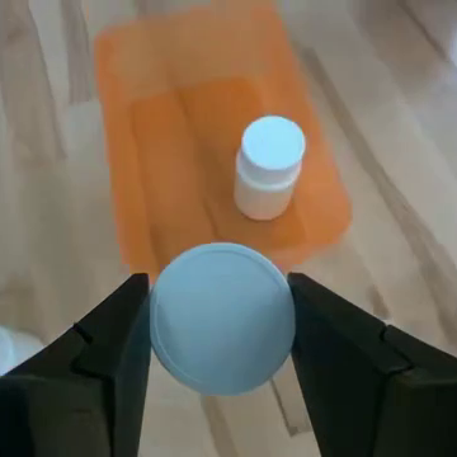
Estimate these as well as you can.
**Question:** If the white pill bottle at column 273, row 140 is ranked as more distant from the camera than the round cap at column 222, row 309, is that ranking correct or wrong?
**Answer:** Correct.

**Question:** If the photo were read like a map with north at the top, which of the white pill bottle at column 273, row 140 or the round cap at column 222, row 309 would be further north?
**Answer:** The white pill bottle.

